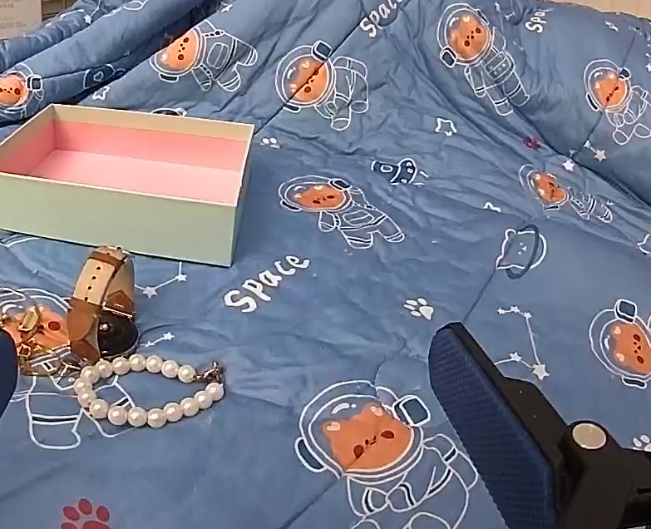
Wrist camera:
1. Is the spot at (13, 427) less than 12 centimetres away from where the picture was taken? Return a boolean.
False
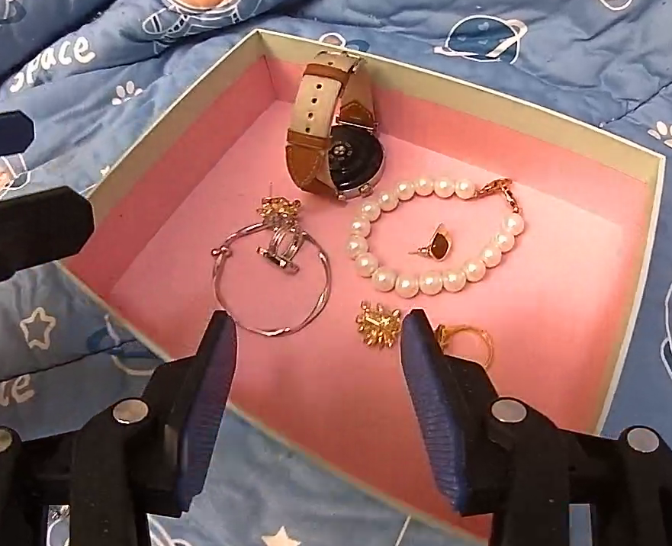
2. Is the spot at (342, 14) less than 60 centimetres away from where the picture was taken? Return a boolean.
True
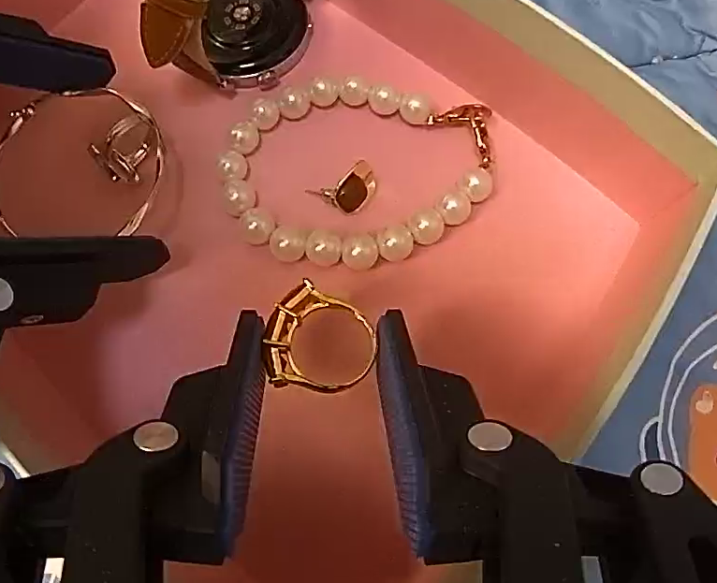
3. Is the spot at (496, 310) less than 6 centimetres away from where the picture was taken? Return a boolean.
False
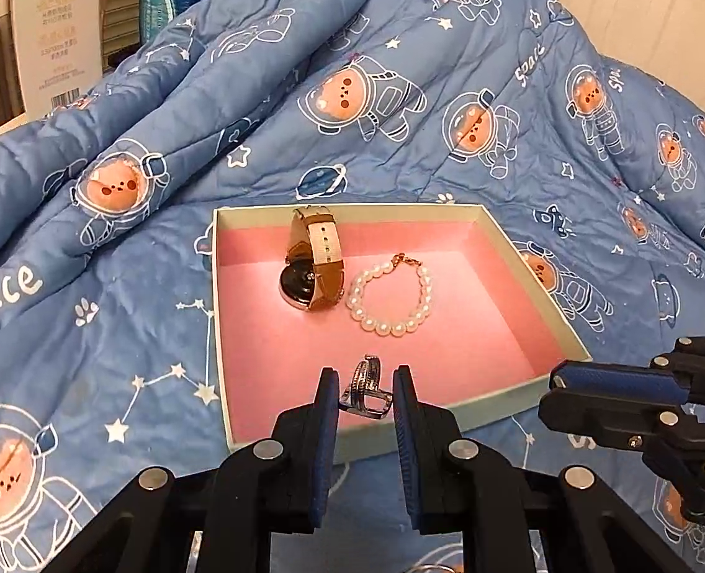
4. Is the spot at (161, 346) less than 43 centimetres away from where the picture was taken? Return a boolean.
True
